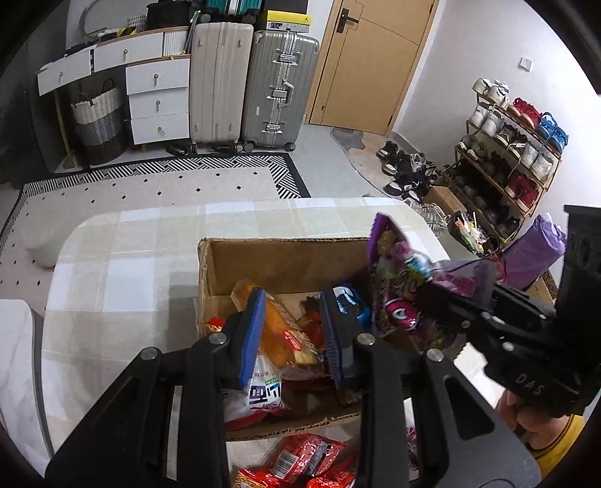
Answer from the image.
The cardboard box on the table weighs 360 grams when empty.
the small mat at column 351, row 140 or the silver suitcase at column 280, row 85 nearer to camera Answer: silver suitcase
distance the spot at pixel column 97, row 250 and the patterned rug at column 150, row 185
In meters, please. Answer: 0.878
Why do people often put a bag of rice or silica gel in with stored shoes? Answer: To absorb moisture
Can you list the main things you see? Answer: I see a cardboard box of packaged snacks, red packets, robot arms, two upright suitcases, white drawers, a door and a rack of shoes.
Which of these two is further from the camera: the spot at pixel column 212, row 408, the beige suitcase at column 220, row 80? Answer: beige suitcase at column 220, row 80
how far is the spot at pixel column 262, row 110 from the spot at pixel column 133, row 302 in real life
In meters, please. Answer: 1.148
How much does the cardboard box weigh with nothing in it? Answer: The cardboard box weighs 360 grams when empty.
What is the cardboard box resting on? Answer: It is resting on a table covered with a pale checked cloth.
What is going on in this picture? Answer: Black robot arms are working around an open cardboard box of packaged snacks on a table, with one holding a purple packet, in a room with luggage and shoes behind.
